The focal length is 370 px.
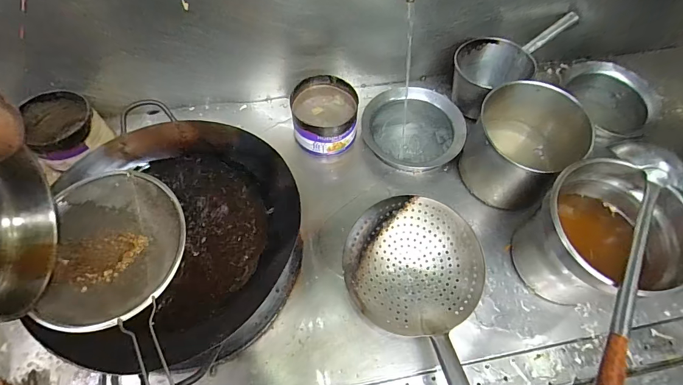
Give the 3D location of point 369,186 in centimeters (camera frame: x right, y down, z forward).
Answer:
(6.2, -1.3, 81.5)

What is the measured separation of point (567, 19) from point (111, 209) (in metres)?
1.044

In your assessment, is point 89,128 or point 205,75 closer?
point 89,128

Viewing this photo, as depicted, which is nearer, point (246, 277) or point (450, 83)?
point (246, 277)

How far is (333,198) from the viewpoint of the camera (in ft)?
2.658

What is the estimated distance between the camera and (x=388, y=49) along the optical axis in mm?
895

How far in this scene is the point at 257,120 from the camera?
935 millimetres

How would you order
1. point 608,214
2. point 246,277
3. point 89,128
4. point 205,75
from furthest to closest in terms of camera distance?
point 205,75 > point 89,128 > point 608,214 > point 246,277

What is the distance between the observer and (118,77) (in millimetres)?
857

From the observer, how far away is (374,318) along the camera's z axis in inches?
25.04

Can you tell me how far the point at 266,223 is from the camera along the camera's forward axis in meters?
0.660

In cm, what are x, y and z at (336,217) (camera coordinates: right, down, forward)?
(-1.1, 5.5, 79.0)

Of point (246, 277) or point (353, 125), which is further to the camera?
point (353, 125)

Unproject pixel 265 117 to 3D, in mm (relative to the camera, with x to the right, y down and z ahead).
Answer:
(-197, -194, 942)

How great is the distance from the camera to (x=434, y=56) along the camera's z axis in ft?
3.056

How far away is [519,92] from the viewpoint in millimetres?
766

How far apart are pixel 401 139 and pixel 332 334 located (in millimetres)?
470

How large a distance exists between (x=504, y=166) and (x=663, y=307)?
0.427 m

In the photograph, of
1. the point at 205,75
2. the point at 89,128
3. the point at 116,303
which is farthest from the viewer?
the point at 205,75

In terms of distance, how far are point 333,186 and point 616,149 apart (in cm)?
54.2

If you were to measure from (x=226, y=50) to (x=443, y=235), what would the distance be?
66.2 centimetres

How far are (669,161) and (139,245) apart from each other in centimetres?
90.4

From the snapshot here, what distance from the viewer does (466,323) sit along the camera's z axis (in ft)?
2.325
